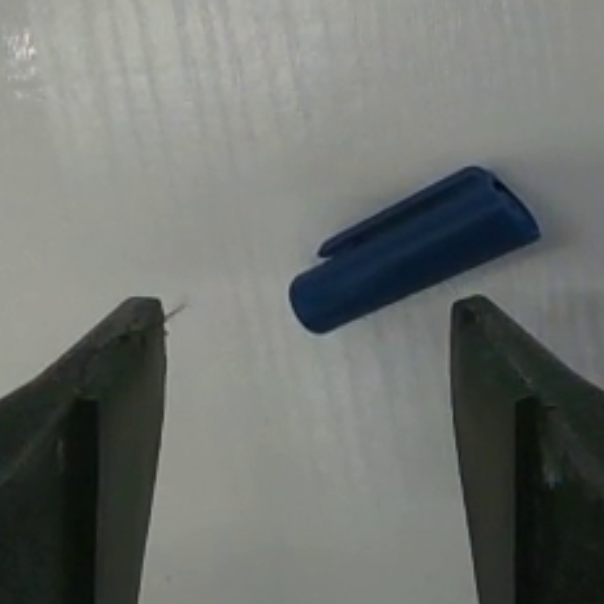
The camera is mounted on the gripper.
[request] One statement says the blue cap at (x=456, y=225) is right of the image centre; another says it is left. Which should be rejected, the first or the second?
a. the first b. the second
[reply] b
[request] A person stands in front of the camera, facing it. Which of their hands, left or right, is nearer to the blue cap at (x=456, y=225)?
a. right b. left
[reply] b
